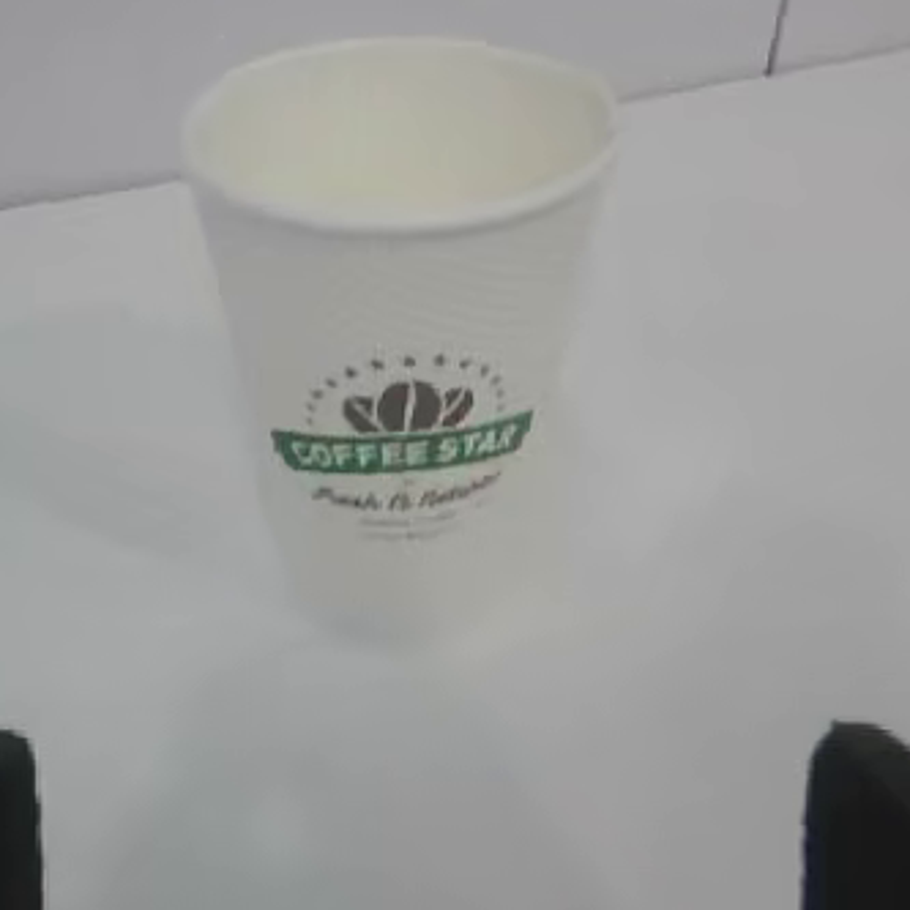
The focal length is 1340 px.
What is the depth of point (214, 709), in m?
0.295
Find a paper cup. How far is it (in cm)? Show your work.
Position in the image: (394, 192)
Opposite edges: (324, 610), (414, 40)
Size in pixels = sqrt((414 - 324)^2 + (610 - 40)^2) = 577 px
True size: about 12.8 cm
Distance = focal length * true size / size in pixels = 1340 * 12.8 / 577 = 29.7 cm
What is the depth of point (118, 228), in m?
0.470
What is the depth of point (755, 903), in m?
0.258
